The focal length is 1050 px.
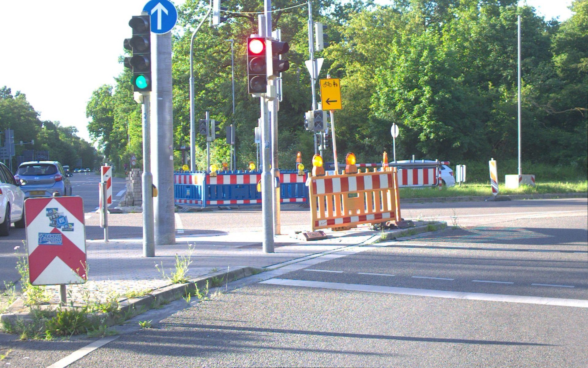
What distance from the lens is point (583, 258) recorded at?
15474mm

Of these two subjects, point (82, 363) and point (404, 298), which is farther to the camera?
point (404, 298)

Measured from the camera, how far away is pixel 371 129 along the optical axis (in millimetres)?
66214

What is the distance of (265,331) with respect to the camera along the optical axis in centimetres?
899

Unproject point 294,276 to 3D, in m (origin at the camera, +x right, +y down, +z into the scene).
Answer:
(0.03, 1.16, 12.71)

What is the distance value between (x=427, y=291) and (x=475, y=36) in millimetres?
63000

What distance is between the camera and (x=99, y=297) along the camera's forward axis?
10.1m

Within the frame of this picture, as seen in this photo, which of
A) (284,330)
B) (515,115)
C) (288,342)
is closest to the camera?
(288,342)

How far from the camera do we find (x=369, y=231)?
18961 mm

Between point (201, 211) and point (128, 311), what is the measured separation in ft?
65.0

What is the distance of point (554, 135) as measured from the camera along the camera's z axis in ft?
214

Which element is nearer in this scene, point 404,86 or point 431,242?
point 431,242

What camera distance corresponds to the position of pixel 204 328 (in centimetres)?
899

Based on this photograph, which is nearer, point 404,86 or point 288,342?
point 288,342

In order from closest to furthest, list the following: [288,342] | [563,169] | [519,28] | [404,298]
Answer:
[288,342] < [404,298] < [563,169] < [519,28]

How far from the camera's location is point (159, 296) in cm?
1003

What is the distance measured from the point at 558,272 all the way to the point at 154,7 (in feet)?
25.3

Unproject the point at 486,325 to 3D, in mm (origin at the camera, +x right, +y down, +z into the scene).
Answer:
(1759, 1303, 9512)

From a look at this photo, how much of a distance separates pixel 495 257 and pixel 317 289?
4797mm

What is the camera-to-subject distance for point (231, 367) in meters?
7.53

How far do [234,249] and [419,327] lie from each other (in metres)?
7.58

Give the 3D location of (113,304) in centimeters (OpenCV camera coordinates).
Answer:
(-161, 111, 945)

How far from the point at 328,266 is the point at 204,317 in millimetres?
4484
